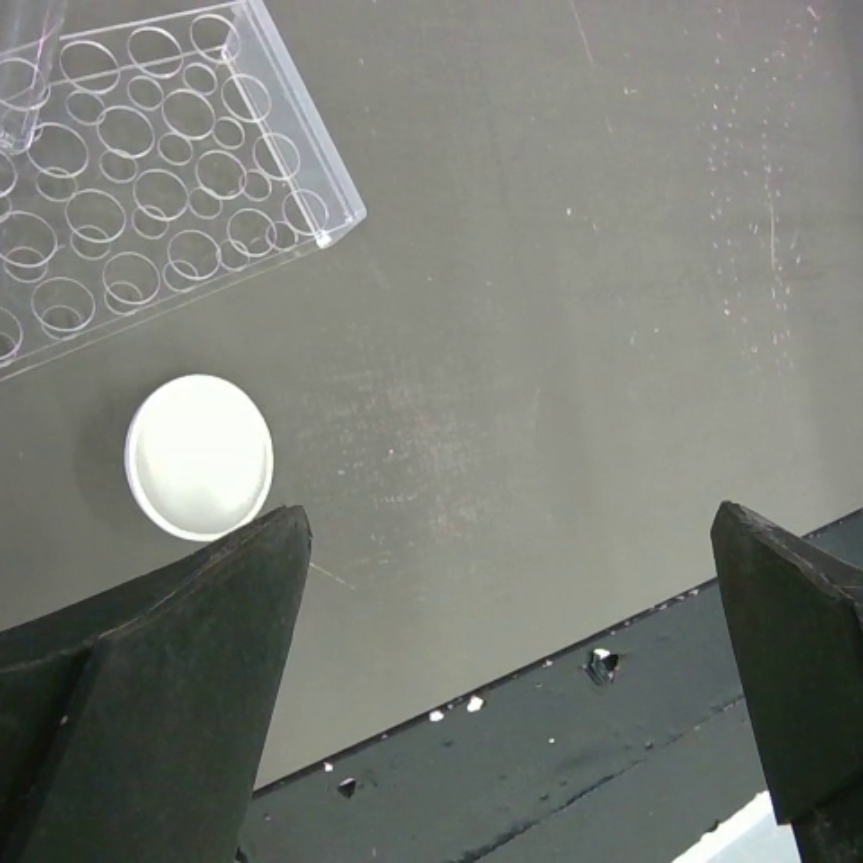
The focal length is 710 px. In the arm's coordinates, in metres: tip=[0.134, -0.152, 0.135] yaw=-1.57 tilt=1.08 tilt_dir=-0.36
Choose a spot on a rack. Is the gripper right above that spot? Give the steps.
Rack: pixel (117, 180)
Where the gripper would land: (322, 515)
Gap right in the image ≈ -0.072 m
Gap up in the image ≈ 0.108 m
Image right, in the arm's axes = (cos(yaw), sin(yaw)) = (cos(-1.57), sin(-1.57)) = (0.001, -1.000)
Image up, in the arm's axes = (-sin(yaw), cos(yaw)) = (1.000, 0.001)
Move = gap right × image right + gap up × image up = -0.072 × (0.001, -1.000) + 0.108 × (1.000, 0.001) = (0.108, 0.072) m
Target = tip + move = (0.134, -0.152) + (0.108, 0.072) = (0.242, -0.080) m
Distance to move = √(0.108² + 0.072²) = 0.130 m
Lined up (within 0.02 m)? 0.130 ≥ 0.02, so no
